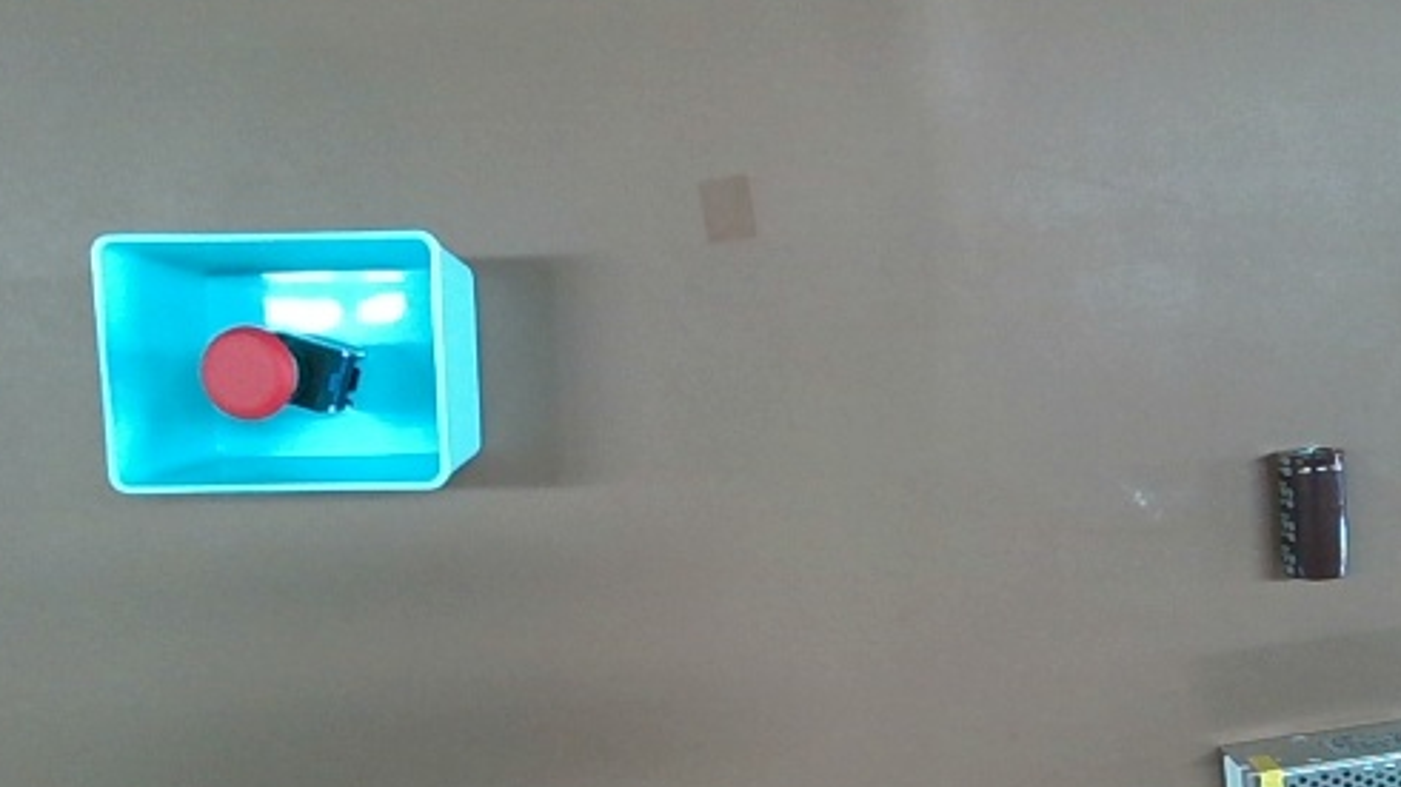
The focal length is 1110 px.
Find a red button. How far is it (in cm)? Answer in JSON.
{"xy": [249, 372], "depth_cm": 45.4}
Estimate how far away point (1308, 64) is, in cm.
52.8
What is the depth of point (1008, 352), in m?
0.54
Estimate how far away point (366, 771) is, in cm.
55.5
